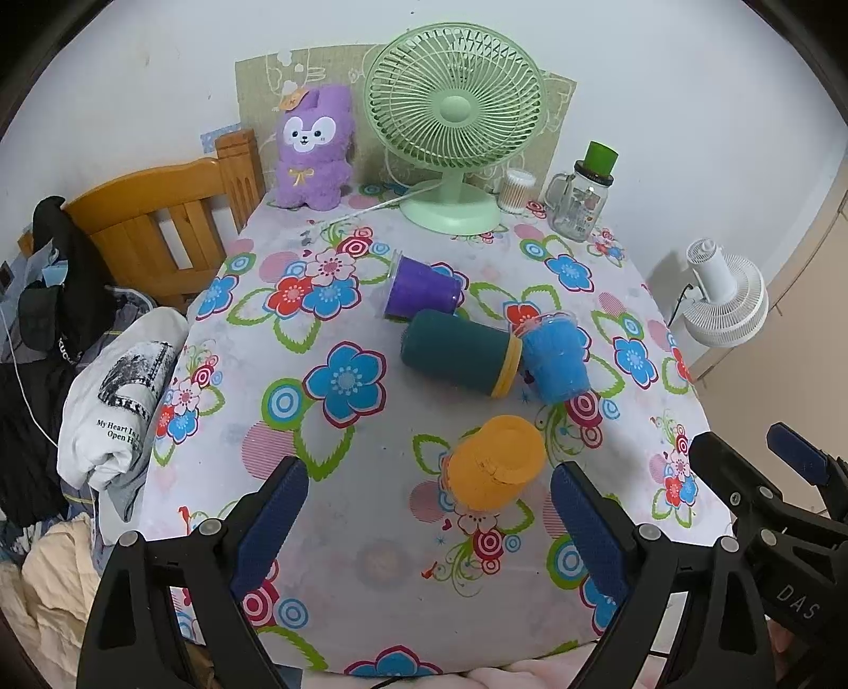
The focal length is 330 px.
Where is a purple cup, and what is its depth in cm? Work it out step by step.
Location: (422, 289)
Endpoints: (391, 286), (461, 303)
Span in the image = sqrt((461 - 391)^2 + (303 - 286)^2) = 72 px
True span: about 7.7 cm
Distance from the camera = focal length * true span / span in the image = 330 * 7.7 / 72 = 35.3 cm
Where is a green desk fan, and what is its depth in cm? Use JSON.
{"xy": [453, 127], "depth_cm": 30.2}
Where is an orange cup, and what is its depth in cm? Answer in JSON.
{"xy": [492, 462], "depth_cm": 21.4}
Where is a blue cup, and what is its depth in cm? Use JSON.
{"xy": [557, 356], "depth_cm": 30.3}
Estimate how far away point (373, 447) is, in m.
0.293
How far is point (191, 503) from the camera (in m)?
0.234
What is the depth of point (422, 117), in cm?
29.4
